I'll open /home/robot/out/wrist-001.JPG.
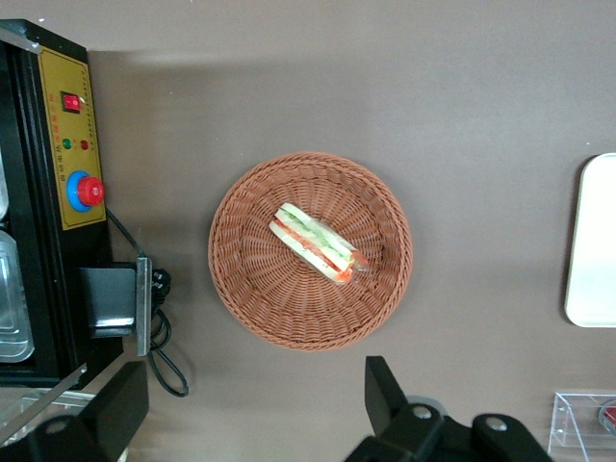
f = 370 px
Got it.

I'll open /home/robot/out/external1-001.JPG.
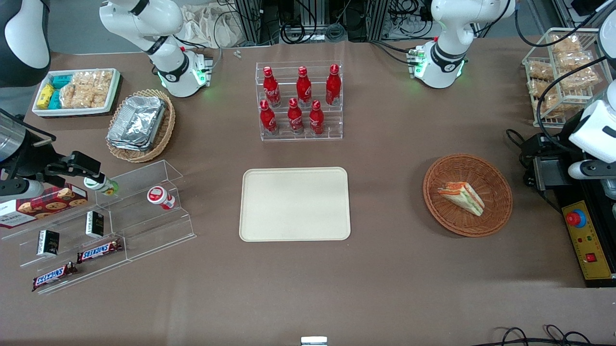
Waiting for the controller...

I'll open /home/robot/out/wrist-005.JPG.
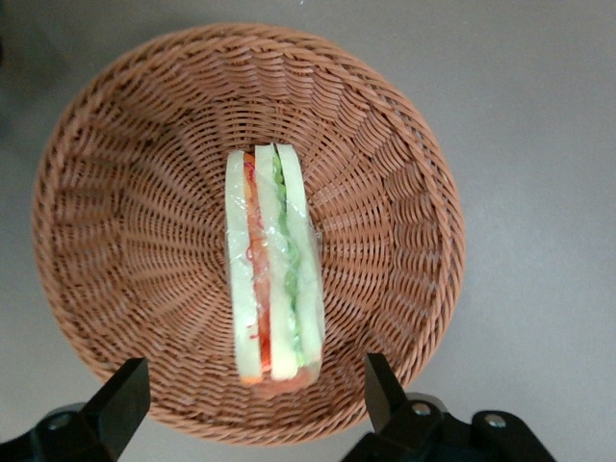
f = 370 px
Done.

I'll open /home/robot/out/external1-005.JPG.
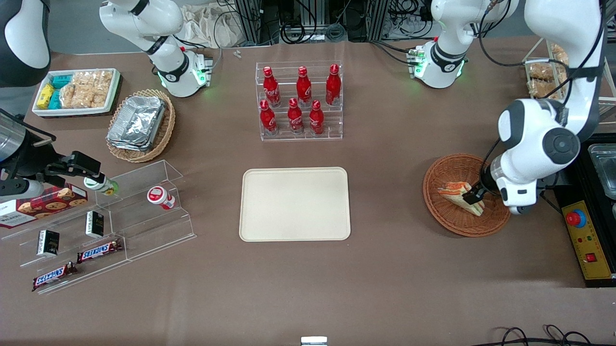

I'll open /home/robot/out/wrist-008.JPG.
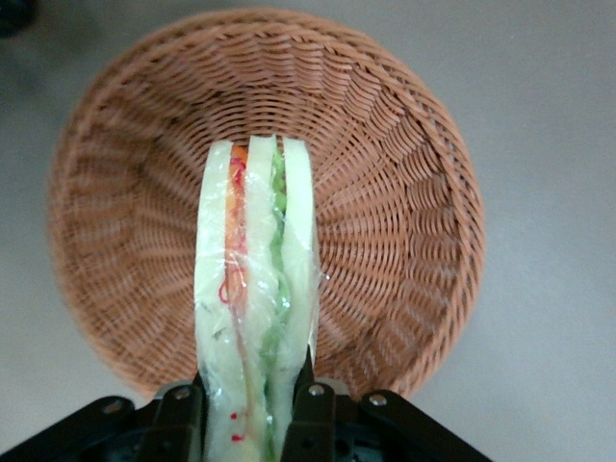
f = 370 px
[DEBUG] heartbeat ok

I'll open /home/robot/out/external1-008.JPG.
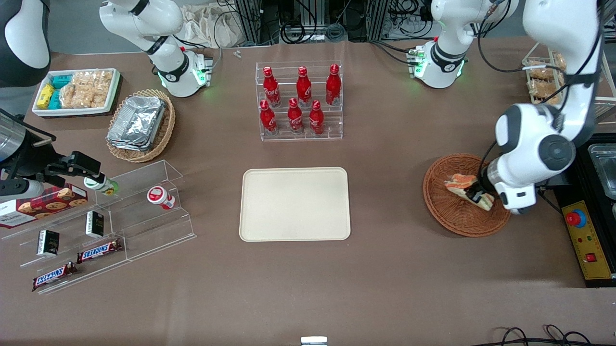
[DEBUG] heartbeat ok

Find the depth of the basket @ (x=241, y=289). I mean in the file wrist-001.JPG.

58.0 cm.

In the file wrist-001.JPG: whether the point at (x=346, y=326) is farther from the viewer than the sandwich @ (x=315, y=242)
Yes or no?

Yes.

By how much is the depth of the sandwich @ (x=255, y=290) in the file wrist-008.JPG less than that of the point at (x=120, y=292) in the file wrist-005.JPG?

16.5 cm.

